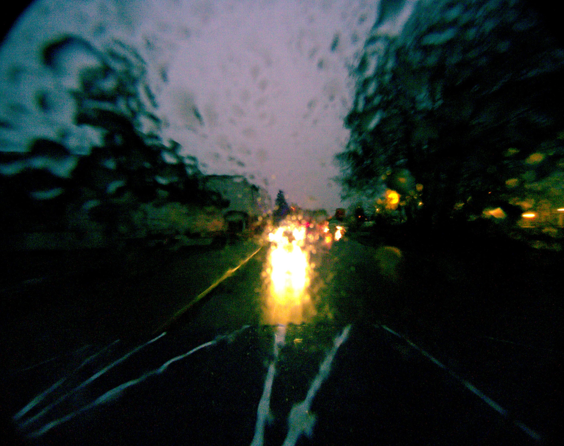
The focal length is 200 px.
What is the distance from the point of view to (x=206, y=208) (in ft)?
62.8

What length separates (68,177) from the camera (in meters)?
13.8

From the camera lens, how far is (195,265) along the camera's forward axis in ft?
25.6

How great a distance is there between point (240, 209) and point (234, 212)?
114 centimetres

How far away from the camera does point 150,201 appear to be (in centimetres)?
1466

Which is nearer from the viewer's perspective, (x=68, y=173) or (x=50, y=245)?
(x=50, y=245)

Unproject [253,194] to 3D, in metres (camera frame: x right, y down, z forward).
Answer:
(-5.53, -5.83, 37.31)

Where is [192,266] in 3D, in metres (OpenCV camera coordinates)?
(-3.52, 1.61, 7.68)

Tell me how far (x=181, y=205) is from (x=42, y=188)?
1316 cm

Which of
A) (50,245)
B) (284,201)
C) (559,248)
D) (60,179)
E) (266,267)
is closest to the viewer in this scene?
(266,267)

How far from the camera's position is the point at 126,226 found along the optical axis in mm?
6108

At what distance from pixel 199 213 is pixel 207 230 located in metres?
2.10

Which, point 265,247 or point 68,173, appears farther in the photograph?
point 68,173

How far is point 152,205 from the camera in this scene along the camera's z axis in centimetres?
1478

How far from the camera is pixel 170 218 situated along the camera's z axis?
1496cm

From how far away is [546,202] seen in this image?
1431cm

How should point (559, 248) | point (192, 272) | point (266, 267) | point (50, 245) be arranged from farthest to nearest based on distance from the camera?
point (50, 245) > point (559, 248) > point (266, 267) > point (192, 272)

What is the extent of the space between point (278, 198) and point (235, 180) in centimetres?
4369

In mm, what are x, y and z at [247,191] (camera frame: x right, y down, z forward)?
(-5937, -5568, 32911)

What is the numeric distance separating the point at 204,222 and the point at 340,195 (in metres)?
13.8

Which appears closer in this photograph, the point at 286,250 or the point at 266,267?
the point at 266,267

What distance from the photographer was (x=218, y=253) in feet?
35.9

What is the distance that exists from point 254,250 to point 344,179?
805 centimetres
